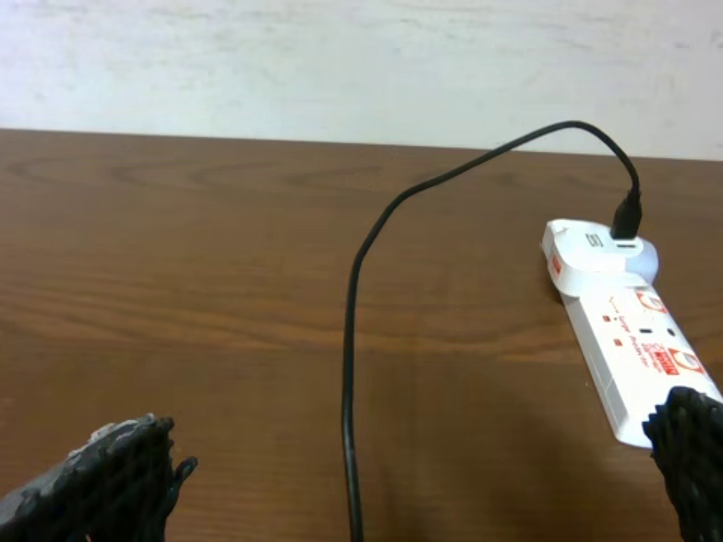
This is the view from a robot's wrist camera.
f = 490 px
Which of the two, the strip at (639, 350) or the point at (719, 261), is further from the camera?
The point at (719, 261)
Tell me the distance from the viewpoint to the point at (152, 21). (Unit: millimeters)
547 mm
Where along the depth axis is the point at (707, 348), counting from the camera (millimeters)?
316 mm
what depth is the point at (32, 139) at
(Unit: millimeters)
612 mm
Is the point at (604, 65) nearer to the point the photo was taken from than the point at (451, 467)? (Y/N)
N
